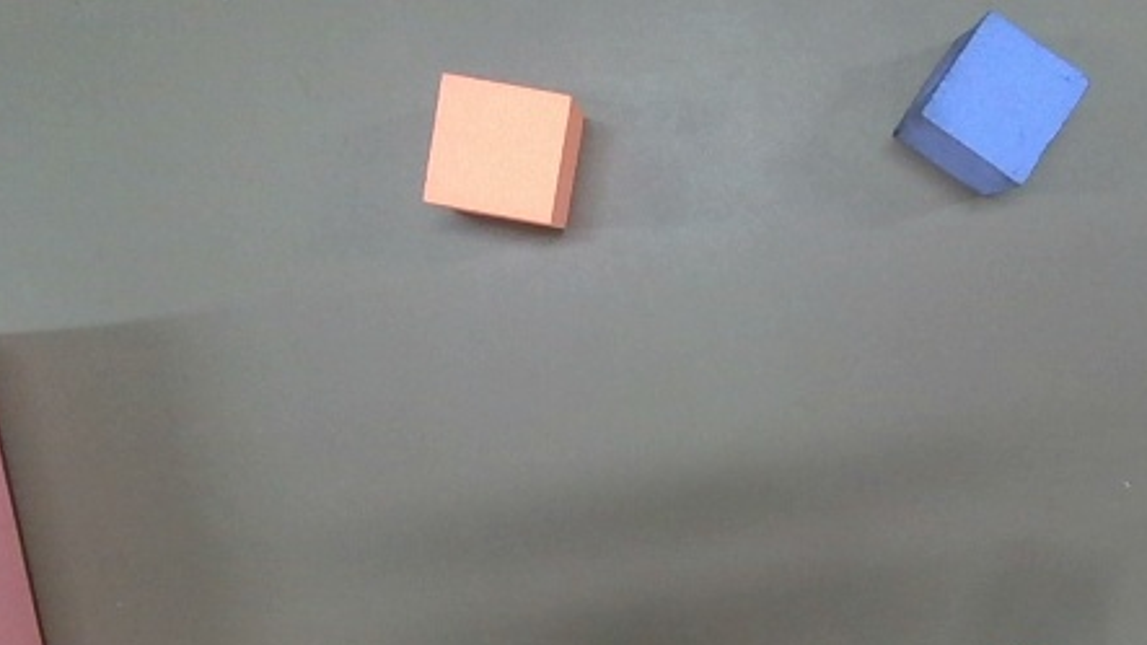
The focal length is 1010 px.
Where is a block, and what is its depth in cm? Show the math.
Position in the image: (998, 97)
Opposite edges: (949, 171), (1036, 42)
Apparent size = sqrt((1036 - 949)^2 + (171 - 42)^2) = 156 px
Actual size: about 7.1 cm
Distance from the camera = focal length * actual size / apparent size = 1010 * 7.1 / 156 = 46.0 cm
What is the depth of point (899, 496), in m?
0.541
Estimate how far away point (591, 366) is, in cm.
52.9
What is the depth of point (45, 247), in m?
0.514
